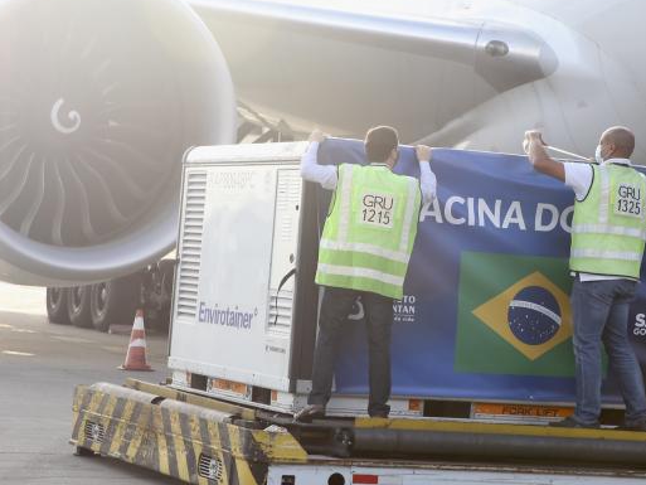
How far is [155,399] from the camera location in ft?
40.1

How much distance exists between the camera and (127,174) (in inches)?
730

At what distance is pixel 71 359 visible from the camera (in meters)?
20.8

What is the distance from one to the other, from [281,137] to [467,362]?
14.4 m

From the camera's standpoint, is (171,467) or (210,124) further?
(210,124)

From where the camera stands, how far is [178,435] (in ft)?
37.3

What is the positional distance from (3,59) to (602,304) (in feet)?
23.1

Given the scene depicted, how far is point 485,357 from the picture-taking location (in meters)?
11.7

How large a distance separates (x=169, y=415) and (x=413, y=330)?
96cm

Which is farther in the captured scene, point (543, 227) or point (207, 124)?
point (207, 124)

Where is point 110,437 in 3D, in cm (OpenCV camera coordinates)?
(-84, 77, 1228)

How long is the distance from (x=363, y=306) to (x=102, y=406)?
1.77 m

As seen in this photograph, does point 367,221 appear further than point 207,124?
No

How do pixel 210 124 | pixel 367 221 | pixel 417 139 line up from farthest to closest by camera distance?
pixel 417 139, pixel 210 124, pixel 367 221

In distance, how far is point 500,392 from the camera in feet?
38.3

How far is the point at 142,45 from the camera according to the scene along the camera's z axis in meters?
18.8

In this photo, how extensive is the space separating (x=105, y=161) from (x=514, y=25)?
3.76 metres

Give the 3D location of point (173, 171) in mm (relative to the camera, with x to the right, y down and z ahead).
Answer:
(-906, -427, 18873)

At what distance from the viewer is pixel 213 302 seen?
12.7m

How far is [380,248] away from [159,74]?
26.5ft

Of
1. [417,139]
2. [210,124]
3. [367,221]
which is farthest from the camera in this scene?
[417,139]

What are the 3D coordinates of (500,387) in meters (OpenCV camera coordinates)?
(0.67, 0.54, 11.69)

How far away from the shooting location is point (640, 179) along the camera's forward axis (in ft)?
38.4
